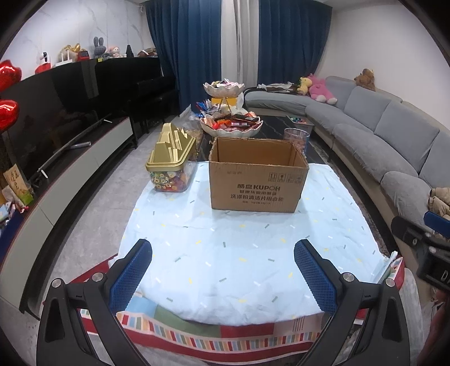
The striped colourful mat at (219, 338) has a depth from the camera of 28.2 cm.
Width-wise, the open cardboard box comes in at 23.1 cm.
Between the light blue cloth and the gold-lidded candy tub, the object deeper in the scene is the gold-lidded candy tub.
